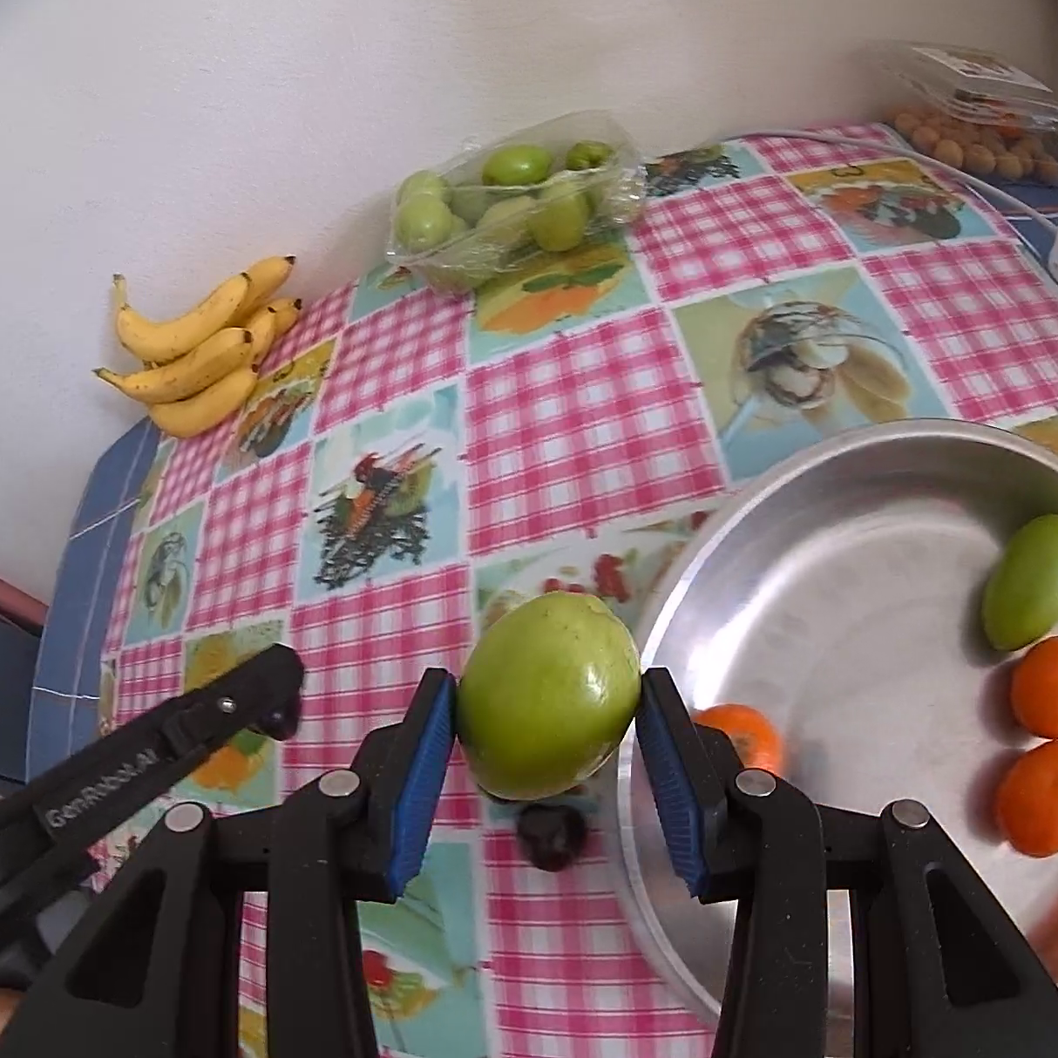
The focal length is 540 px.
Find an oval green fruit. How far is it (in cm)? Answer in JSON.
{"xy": [552, 682], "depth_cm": 10.0}
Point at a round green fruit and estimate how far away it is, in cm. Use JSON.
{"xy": [522, 164], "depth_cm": 30.9}
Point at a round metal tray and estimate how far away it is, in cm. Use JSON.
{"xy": [823, 604], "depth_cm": 18.5}
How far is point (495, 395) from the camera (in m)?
0.299
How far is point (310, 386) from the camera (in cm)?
39.1
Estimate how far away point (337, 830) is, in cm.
6.6
